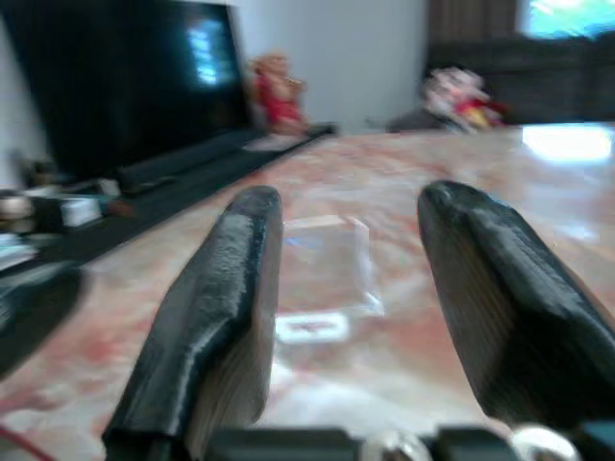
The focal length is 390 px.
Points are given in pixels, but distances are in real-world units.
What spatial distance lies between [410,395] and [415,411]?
11mm

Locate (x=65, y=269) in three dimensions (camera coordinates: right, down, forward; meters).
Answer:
(-0.110, 0.019, 0.174)

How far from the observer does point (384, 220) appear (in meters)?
0.440

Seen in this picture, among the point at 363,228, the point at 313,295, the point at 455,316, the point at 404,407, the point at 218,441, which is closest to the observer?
the point at 218,441

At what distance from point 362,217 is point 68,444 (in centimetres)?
34.0

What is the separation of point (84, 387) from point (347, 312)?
18.1 centimetres

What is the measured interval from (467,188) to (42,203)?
996mm

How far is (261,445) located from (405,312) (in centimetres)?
23.4

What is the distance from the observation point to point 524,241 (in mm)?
64

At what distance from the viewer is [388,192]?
53.4 centimetres

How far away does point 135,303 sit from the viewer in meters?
0.343

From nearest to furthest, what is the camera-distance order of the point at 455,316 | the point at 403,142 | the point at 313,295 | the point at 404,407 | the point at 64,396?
the point at 455,316, the point at 404,407, the point at 64,396, the point at 313,295, the point at 403,142

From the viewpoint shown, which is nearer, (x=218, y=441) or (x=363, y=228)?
(x=218, y=441)

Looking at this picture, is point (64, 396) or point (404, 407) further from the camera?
point (64, 396)

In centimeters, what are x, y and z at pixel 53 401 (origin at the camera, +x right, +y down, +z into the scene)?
(-16.0, 10.9, 24.1)

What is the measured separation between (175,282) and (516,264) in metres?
0.055

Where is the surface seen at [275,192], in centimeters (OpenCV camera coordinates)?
(-0.8, -0.8, 9.2)

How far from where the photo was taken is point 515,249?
0.063 meters

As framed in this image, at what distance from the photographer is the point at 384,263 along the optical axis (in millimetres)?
343

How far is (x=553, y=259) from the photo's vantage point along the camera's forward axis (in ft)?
0.205

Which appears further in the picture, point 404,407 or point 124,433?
point 404,407

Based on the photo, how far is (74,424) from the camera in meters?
0.221

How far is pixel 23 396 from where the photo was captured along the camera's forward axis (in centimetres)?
25.0
